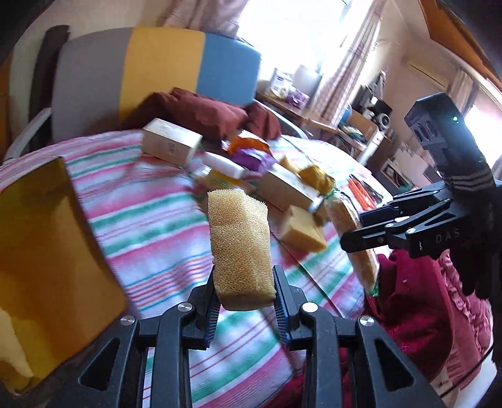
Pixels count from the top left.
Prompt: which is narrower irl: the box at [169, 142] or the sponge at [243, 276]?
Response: sponge

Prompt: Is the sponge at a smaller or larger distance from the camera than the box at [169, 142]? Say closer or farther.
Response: closer

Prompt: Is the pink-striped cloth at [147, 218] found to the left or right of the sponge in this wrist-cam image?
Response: left

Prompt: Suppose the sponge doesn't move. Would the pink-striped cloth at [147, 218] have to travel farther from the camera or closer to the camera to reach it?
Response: closer

